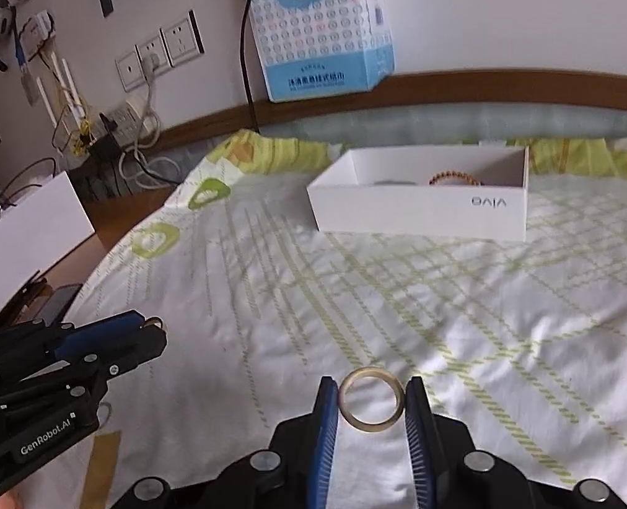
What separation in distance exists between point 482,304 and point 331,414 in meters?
0.159

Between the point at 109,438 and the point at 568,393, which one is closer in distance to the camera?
the point at 568,393

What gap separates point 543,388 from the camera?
0.525ft

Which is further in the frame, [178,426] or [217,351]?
[217,351]

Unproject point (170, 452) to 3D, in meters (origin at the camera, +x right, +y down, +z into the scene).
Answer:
(-0.091, 0.116, 0.198)

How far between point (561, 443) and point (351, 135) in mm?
477

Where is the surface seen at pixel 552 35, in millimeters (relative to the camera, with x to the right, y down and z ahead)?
(262, -269, 327)

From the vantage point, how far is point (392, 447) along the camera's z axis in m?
0.162

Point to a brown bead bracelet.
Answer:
[454, 176]

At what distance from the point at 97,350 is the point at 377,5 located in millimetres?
443

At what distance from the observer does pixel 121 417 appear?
23.7 cm

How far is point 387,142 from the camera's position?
50.8 centimetres

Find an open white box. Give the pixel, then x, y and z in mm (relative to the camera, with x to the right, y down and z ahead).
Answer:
(416, 213), at (82, -34, 298)

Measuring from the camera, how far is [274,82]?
463 millimetres

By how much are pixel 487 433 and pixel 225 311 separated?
0.218m

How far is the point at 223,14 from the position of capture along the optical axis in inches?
20.50

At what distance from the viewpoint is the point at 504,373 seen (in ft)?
0.579

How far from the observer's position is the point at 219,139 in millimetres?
631

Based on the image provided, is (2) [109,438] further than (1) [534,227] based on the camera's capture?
No

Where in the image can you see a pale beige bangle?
(372, 424)
